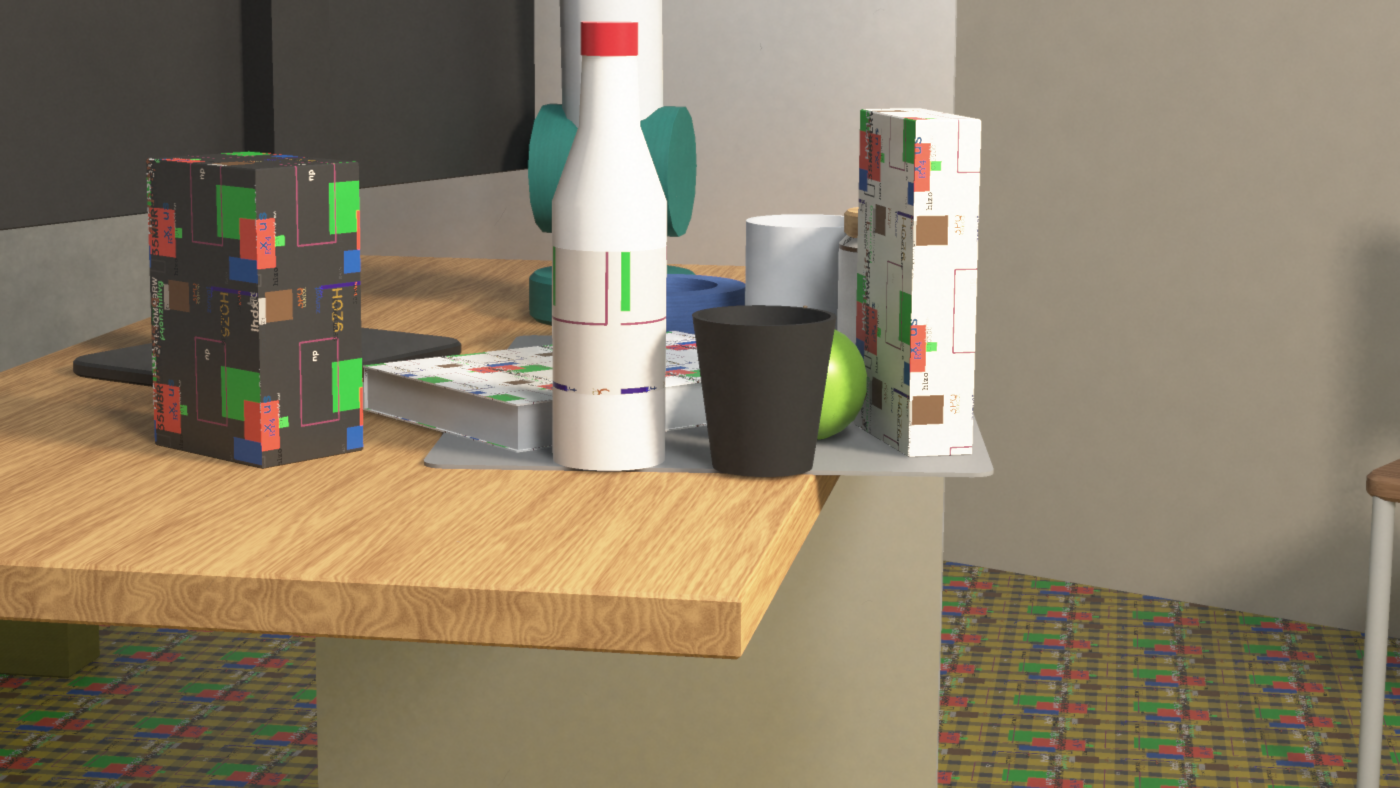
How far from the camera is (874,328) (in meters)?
1.390

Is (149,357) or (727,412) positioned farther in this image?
(149,357)

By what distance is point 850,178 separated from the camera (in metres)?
2.150

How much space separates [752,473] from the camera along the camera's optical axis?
1290 millimetres

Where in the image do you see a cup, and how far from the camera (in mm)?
(763, 385), 1274 mm

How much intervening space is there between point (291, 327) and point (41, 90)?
25.4 cm

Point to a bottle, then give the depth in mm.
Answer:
(609, 271), 1284 mm

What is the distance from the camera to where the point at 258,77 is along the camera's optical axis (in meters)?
1.578

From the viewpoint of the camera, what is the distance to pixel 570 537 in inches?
45.79

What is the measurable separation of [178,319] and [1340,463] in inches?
120.97

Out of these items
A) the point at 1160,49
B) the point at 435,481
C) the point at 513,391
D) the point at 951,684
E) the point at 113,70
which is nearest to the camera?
the point at 435,481

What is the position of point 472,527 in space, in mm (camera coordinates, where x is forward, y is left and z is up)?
(1182, 108, -63)

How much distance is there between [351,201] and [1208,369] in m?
3.074

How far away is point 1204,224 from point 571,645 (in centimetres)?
327.0

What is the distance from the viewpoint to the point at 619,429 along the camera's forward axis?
51.16 inches

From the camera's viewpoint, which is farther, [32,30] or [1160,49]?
[1160,49]

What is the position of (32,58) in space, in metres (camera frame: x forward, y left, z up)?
(1.436, 0.384, 0.193)

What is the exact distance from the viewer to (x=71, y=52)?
1.461m

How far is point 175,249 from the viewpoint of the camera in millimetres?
1336
